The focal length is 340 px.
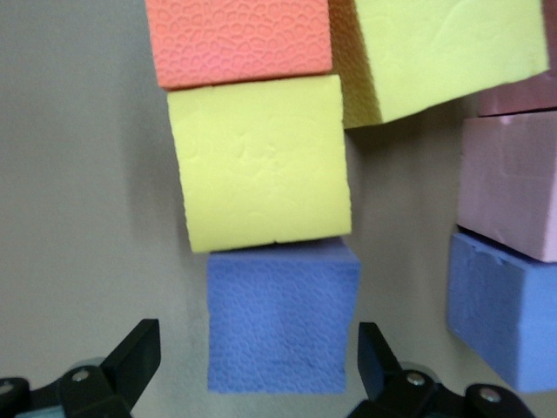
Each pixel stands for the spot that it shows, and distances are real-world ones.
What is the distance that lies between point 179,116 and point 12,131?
0.113 metres

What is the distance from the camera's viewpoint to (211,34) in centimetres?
10.8

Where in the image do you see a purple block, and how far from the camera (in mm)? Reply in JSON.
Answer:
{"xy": [283, 318], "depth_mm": 123}

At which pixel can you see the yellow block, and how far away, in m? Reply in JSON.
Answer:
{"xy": [261, 161], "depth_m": 0.121}

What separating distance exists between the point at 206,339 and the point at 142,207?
85mm

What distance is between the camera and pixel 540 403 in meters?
0.224

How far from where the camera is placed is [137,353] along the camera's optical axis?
12.7 centimetres

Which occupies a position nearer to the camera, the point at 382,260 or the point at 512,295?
the point at 512,295

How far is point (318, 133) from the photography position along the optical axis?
120 millimetres

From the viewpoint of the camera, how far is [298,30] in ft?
0.361

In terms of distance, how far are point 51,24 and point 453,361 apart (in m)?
0.291

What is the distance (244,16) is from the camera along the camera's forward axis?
108 millimetres

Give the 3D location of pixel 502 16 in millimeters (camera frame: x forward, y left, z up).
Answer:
(115, -76, 68)

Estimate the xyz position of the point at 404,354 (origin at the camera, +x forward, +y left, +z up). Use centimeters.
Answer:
(21.0, -7.7, -8.9)

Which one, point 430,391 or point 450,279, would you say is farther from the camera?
point 450,279

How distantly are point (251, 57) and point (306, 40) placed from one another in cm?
1.9

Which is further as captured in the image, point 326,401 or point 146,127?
point 326,401

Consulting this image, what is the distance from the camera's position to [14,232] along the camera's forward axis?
0.179m

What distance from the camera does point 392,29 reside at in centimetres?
11.5
